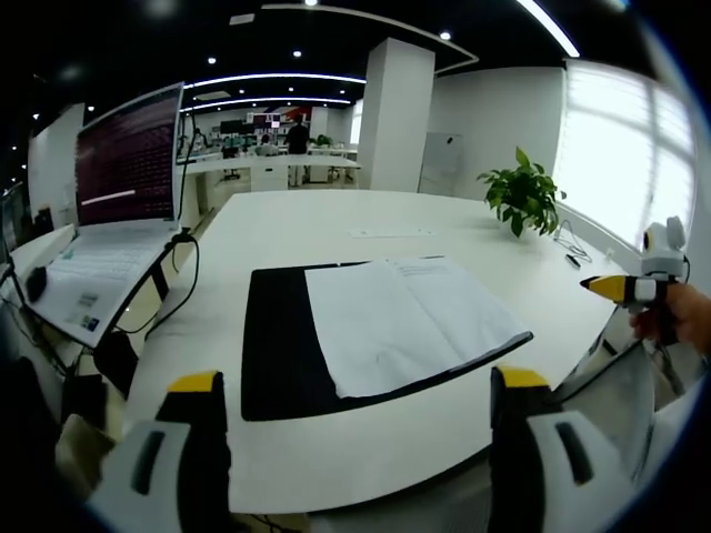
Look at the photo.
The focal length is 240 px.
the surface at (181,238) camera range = 28.6 centimetres
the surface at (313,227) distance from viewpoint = 68.9 centimetres
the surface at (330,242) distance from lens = 60.1 centimetres
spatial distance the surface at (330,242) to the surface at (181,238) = 37.5 centimetres
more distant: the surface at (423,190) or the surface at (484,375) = The surface at (423,190)
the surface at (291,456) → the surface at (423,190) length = 420.3 centimetres
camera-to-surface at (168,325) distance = 28.6 centimetres
